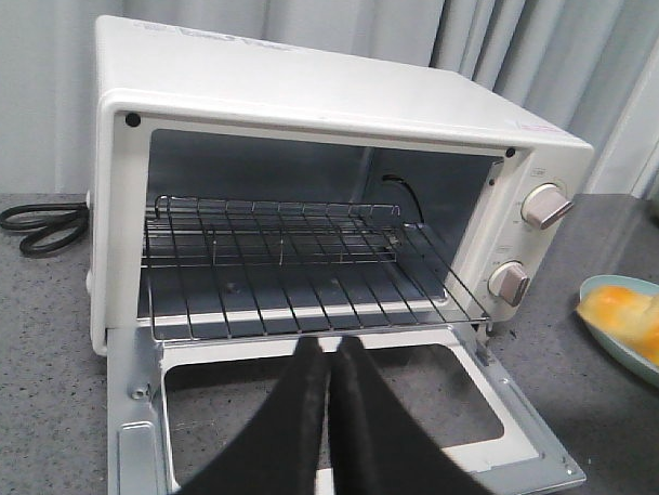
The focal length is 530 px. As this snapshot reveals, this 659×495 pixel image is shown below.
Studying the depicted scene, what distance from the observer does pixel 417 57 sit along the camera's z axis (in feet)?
2.215

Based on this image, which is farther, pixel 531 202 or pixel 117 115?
pixel 531 202

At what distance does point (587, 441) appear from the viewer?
16.91 inches

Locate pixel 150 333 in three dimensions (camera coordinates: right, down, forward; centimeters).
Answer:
(-12.1, 5.8, 36.6)

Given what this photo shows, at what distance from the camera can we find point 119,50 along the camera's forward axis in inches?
13.66

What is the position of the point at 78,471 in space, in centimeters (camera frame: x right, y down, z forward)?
(-14.7, 13.0, 32.2)

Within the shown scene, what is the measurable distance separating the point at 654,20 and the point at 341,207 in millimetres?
595

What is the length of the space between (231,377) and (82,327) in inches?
4.83

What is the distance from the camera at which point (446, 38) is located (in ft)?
2.215

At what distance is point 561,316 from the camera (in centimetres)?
57.8

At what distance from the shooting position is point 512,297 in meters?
0.461

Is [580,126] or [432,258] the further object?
[580,126]

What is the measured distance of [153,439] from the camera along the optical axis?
1.006 feet

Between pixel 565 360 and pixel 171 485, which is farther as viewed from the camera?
pixel 565 360

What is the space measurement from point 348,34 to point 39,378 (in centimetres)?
46.6

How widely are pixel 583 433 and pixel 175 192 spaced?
0.406 meters

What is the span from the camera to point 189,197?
0.503m

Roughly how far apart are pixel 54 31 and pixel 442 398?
0.472m

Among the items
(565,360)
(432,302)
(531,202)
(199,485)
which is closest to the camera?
(199,485)

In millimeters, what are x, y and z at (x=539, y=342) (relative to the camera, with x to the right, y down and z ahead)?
(206, 93, 530)

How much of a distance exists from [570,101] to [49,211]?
0.740 meters

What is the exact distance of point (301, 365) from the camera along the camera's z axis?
0.097 metres

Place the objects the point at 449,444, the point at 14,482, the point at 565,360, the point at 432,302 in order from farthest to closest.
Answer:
1. the point at 565,360
2. the point at 432,302
3. the point at 449,444
4. the point at 14,482
